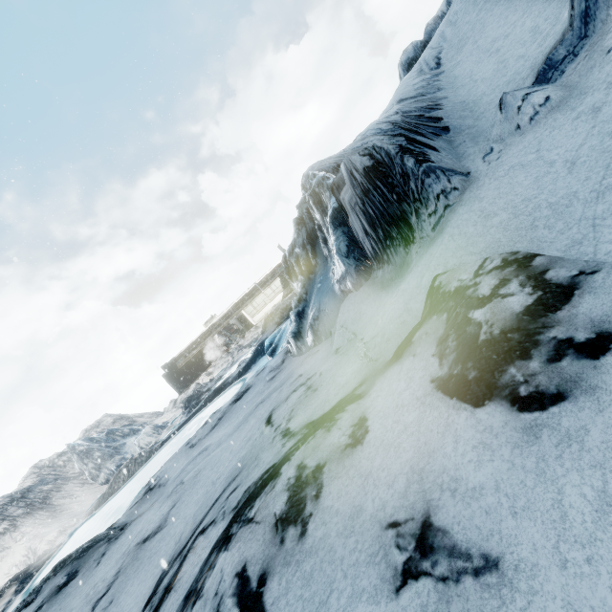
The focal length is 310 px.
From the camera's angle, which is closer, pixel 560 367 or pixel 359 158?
pixel 560 367

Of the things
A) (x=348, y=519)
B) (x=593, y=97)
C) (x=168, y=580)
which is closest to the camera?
(x=348, y=519)

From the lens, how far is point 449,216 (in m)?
5.16

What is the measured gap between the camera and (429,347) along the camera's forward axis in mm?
3525

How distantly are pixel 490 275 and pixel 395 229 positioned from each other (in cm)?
348

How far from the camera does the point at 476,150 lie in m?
5.26

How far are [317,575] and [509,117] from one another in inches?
244

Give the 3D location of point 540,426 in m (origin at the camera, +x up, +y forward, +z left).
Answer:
(-0.78, 1.98, -1.52)

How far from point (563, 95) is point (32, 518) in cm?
3514

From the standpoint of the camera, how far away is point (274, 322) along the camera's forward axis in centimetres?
2678

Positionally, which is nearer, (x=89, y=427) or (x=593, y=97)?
(x=593, y=97)

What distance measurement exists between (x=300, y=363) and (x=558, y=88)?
809cm

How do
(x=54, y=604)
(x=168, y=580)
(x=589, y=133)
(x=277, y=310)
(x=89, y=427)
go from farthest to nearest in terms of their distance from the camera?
(x=89, y=427)
(x=277, y=310)
(x=54, y=604)
(x=168, y=580)
(x=589, y=133)

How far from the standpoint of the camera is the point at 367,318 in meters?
7.03

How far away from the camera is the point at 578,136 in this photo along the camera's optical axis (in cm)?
351

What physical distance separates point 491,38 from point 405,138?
3614mm

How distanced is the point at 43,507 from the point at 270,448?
30412 millimetres

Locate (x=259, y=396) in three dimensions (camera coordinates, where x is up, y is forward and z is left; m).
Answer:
(-3.04, 10.28, 1.56)

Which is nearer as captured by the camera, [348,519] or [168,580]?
[348,519]

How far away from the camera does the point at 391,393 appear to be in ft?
11.4

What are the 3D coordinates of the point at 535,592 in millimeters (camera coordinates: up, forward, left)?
(-1324, 1415, -1059)

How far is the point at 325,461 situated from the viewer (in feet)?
10.4

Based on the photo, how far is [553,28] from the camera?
4867 mm
